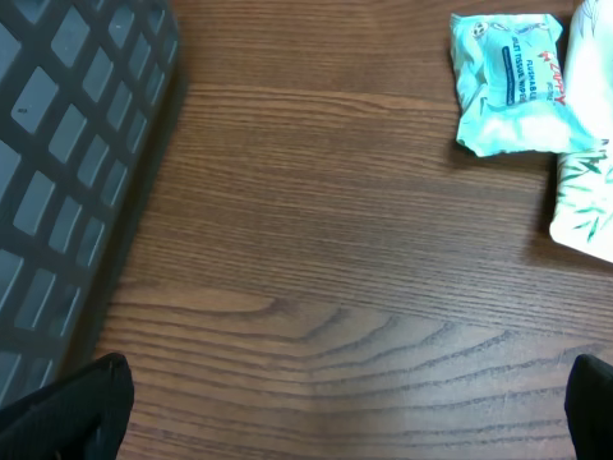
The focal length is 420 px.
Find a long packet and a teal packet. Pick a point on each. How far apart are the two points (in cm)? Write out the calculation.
Long packet: at (609, 224), depth ≈ 22.6 cm
Teal packet: at (517, 119), depth ≈ 24.9 cm
Difference across the image ≈ 7.6 cm
Depth difference = 24.9 − 22.6 = 2.3 cm
Straight-line distance = √(difference across the image² + depth difference²) = √(7.6² + 2.3²) = 7.9 cm
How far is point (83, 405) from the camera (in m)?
0.078
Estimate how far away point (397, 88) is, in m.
0.308
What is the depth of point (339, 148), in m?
0.290
